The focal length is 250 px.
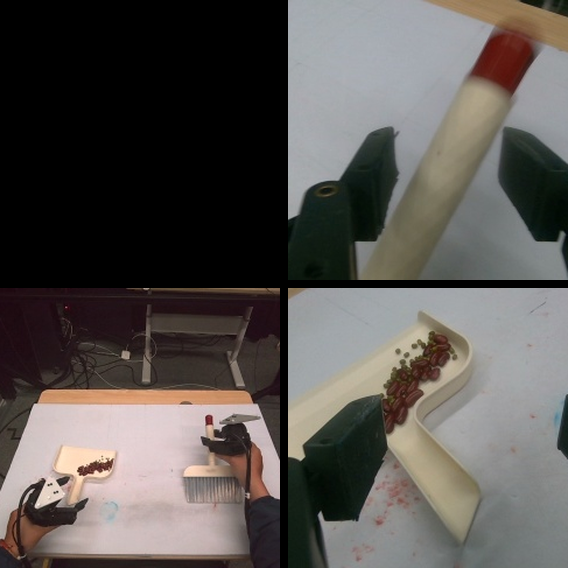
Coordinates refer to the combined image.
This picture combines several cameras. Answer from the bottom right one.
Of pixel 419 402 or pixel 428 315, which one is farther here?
pixel 428 315

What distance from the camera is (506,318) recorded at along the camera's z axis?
0.229 meters

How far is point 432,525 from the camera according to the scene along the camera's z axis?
0.479 ft

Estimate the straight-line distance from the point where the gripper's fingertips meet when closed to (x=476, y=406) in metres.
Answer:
0.080

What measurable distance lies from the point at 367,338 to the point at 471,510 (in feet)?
0.664

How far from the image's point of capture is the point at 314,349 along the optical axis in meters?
0.278

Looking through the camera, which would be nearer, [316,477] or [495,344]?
[316,477]

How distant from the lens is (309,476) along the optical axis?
78mm

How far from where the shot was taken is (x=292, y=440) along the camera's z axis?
0.699 ft

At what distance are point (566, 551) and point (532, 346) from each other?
154mm

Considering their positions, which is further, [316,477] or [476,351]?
[476,351]

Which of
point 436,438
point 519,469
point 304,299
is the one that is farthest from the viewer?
point 304,299

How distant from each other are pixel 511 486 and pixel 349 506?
0.097 m

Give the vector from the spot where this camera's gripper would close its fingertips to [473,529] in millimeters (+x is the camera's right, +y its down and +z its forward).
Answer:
(7, 61, 32)

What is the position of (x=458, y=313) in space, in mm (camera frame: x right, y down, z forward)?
(32, -116, 252)

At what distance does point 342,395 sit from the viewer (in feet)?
0.744

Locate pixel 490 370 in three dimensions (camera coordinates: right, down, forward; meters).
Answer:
(0.051, -0.047, 0.199)

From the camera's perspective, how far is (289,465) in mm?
78

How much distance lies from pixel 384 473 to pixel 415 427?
0.038m

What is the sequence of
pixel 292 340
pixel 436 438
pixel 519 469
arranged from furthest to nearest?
1. pixel 292 340
2. pixel 436 438
3. pixel 519 469

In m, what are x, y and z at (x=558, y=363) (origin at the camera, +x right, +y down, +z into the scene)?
(0.101, -0.050, 0.185)

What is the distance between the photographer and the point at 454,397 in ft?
0.637

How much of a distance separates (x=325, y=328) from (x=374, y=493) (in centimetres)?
21.6

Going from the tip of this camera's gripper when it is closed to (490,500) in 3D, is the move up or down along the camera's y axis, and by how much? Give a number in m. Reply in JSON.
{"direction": "down", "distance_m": 0.047}

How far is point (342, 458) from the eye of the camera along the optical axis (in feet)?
0.255

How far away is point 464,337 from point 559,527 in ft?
0.503

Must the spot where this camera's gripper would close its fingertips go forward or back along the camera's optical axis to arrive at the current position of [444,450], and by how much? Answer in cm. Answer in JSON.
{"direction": "forward", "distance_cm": 6.0}
